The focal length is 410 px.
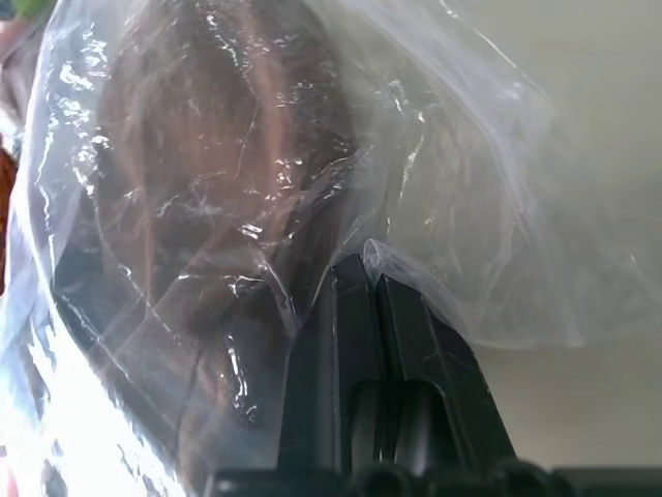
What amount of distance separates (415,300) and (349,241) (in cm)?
2.4

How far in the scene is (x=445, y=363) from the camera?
65 mm

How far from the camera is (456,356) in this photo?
6.7cm

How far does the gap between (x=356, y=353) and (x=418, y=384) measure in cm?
1.0

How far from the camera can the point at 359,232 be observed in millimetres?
95

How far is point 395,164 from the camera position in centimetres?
9.8

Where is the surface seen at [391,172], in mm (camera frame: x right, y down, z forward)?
(15, -18, 97)

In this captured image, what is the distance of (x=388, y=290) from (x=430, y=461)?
0.030 meters

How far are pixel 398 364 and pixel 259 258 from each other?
0.043 m

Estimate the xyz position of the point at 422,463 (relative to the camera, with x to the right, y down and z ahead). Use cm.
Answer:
(1.4, 3.4, 6.3)

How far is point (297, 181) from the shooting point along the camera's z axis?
0.317 ft

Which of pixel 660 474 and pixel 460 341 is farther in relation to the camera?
pixel 460 341

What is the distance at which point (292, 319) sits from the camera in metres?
0.090

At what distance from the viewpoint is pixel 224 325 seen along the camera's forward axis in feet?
0.308

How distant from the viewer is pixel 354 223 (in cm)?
9.5

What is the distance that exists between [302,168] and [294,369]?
0.164 ft

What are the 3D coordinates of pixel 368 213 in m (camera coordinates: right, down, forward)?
(0.009, -0.008, 0.096)

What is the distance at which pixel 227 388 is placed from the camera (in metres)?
0.092

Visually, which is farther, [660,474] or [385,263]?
[385,263]
